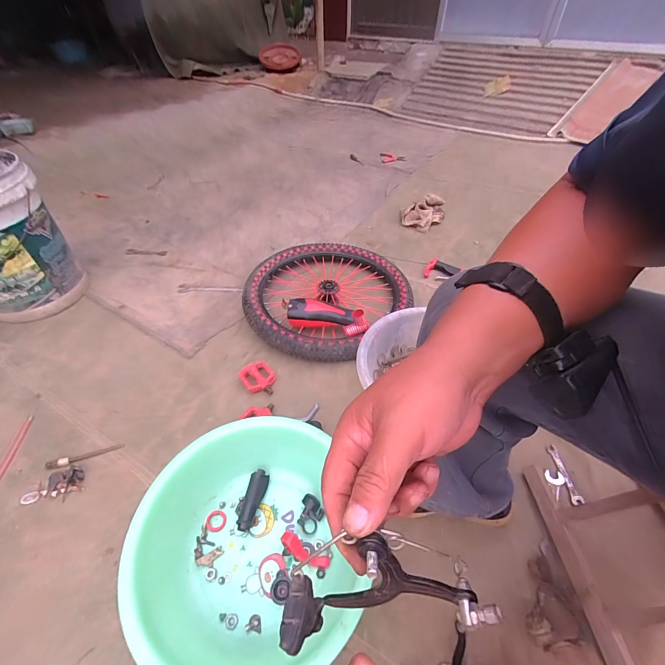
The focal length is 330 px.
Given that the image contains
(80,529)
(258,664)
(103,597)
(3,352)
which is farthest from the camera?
(3,352)

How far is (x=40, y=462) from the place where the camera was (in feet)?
2.19

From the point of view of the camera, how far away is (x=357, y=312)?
2.806 ft

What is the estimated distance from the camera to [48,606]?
0.51 m

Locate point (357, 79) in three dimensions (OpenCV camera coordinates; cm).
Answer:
(17.0, -169.9, 223.8)

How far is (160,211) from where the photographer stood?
1392 millimetres

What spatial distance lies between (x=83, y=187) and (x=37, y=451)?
127.0 centimetres

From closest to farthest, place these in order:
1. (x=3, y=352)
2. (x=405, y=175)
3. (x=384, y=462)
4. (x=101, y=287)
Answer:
1. (x=384, y=462)
2. (x=3, y=352)
3. (x=101, y=287)
4. (x=405, y=175)

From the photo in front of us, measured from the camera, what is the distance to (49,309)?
3.132 ft

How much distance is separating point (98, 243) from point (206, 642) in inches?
49.71

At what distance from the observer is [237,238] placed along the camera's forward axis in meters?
1.24

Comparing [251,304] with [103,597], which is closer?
[103,597]

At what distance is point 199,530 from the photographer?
22.94 inches

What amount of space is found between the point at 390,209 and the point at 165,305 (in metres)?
0.93

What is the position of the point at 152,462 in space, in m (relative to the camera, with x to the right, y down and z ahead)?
(-0.362, 0.262, 0.671)

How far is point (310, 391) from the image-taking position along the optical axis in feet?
2.57

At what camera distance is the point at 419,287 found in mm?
1053

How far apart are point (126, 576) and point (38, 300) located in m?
0.82

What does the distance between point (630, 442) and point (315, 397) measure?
1.858ft

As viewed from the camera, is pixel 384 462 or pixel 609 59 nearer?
pixel 384 462

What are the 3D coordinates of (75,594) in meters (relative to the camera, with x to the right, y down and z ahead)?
(-0.403, 0.411, 0.525)

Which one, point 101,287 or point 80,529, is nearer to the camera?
point 80,529

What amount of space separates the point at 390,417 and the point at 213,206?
152.3 cm
